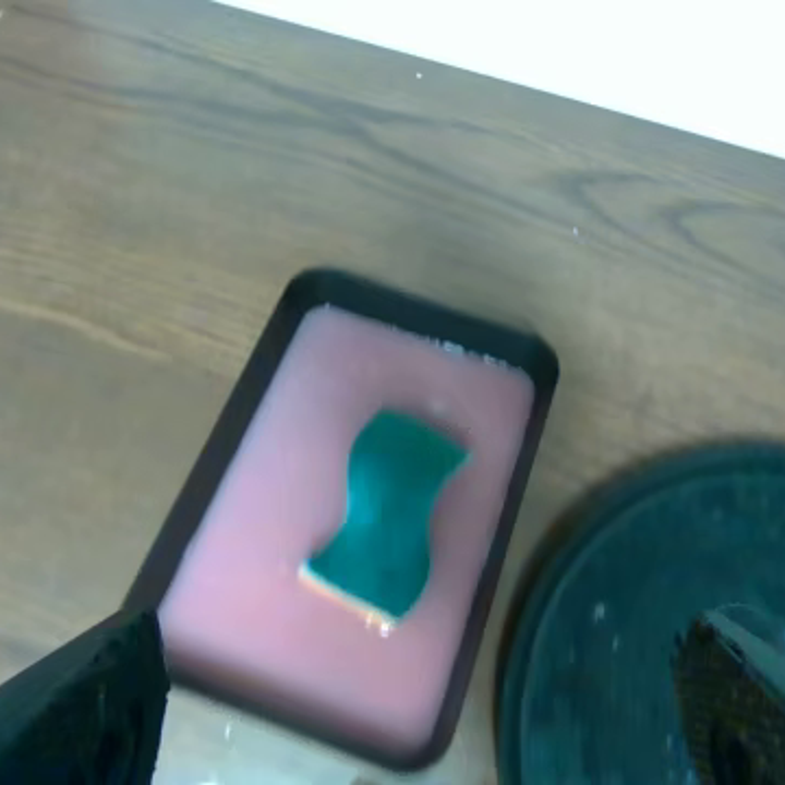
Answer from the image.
Forward gap along the gripper's pointing direction between gripper tips and the sponge? No need to be exact. Answer: ~24 cm
Test item: indicate whether the sponge is located left or right of the gripper. Answer: left
